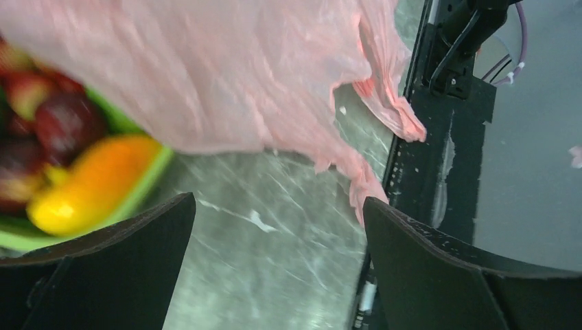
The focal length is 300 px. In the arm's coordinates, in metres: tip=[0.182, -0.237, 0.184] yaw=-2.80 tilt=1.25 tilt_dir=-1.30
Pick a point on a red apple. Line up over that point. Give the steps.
Red apple: at (69, 118)
Going straight down, the gripper lands at: (252, 240)
Error right in the image: about -0.155 m
Error up in the image: about 0.080 m
Image right, in the arm's axes = (cos(yaw), sin(yaw)) = (cos(-2.80), sin(-2.80)) = (-0.942, -0.335)
Image up, in the arm's axes = (-sin(yaw), cos(yaw)) = (0.335, -0.942)
Move = error right * image right + error up * image up = -0.155 * (-0.942, -0.335) + 0.080 * (0.335, -0.942) = (0.173, -0.023) m
New position = tip + move = (0.182, -0.237) + (0.173, -0.023) = (0.355, -0.260) m
Length of the move = sqrt(0.173^2 + (-0.023)^2) = 0.175 m
Lined up before moving (within 0.02 m)? 0.175 >= 0.02, so no
